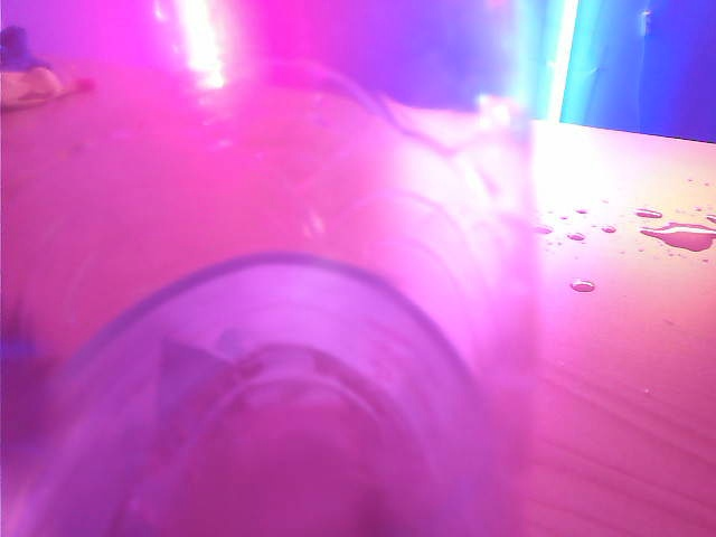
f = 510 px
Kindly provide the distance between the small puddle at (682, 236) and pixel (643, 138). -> 17.9cm
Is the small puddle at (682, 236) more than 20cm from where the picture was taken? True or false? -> True
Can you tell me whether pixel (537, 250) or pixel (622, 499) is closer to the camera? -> Pixel (622, 499)
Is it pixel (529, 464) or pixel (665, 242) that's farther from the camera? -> Pixel (665, 242)
